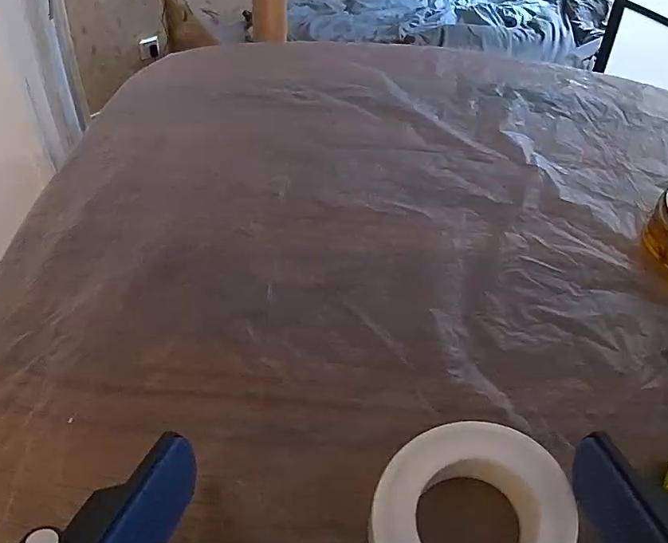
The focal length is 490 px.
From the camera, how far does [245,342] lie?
144 mm

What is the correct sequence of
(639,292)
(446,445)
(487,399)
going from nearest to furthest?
(446,445) → (487,399) → (639,292)

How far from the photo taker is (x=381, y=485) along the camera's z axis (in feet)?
0.34

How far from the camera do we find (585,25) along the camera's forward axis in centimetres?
188.2

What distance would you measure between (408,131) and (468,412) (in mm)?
141

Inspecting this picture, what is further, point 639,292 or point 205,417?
point 639,292

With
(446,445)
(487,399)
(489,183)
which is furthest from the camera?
(489,183)

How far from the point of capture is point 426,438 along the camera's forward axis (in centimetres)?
11.0

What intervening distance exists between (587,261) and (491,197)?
0.05m

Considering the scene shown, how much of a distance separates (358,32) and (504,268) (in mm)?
1819

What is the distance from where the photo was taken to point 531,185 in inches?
7.72

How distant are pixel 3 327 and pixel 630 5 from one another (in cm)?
127.8

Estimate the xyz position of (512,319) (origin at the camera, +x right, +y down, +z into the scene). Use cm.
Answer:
(5.7, 1.5, 14.9)

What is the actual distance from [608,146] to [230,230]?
7.66 inches

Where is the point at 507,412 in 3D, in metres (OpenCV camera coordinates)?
(0.048, 0.039, 0.126)

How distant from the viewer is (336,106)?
23.7 cm

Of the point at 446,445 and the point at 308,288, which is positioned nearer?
the point at 446,445

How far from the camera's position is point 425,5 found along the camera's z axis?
2053mm

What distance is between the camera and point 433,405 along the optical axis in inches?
5.08

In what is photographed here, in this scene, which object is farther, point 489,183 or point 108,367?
point 489,183

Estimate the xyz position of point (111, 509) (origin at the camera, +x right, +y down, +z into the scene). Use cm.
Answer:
(-4.2, 4.2, 7.6)

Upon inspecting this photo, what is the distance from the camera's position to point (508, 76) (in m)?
0.27

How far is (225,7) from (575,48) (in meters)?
1.62
